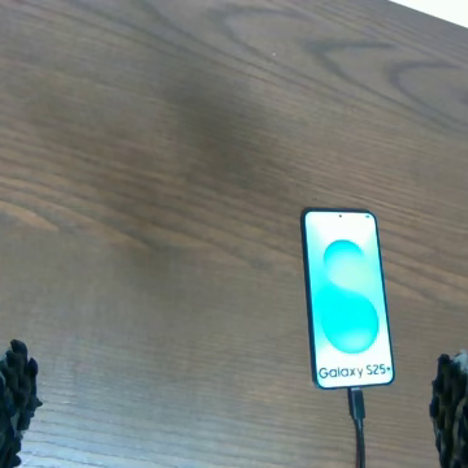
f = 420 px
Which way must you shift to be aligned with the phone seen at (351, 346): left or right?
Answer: right
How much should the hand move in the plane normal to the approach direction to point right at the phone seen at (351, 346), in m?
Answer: 0.100 m to the right; 0.177 m down
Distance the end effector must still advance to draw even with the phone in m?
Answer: 0.217 m
